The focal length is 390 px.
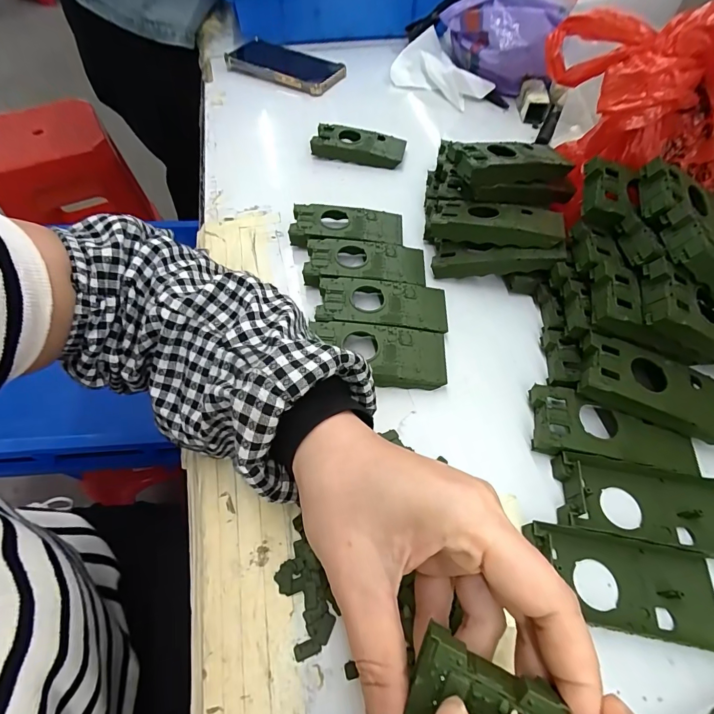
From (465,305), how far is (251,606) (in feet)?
0.868

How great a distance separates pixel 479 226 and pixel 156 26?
67.5 cm

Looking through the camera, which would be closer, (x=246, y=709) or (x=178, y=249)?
(x=246, y=709)

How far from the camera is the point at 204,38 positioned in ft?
2.026

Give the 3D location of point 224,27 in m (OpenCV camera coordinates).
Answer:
(-0.220, -0.547, 0.653)

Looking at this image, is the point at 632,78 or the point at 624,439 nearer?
the point at 624,439

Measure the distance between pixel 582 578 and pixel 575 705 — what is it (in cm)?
12.5

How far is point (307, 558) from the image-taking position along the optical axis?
0.226m

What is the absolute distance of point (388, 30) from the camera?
637 millimetres

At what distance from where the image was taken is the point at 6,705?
168 millimetres

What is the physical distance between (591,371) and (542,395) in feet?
0.109

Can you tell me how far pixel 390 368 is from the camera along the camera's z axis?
285 mm

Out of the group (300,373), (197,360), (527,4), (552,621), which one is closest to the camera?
(552,621)

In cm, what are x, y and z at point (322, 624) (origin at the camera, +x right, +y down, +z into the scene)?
(-1.9, 14.6, 21.4)

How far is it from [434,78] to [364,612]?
1.990 ft

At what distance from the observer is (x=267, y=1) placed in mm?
539

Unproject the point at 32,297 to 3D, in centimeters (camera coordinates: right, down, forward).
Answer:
(-16.5, -3.1, 20.0)

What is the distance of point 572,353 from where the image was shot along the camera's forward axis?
289 mm

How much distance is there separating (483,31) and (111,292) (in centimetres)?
54.8

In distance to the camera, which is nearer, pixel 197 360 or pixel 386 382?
pixel 197 360

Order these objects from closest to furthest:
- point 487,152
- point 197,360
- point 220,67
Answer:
1. point 197,360
2. point 487,152
3. point 220,67

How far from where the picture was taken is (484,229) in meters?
0.323

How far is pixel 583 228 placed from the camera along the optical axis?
0.988 feet
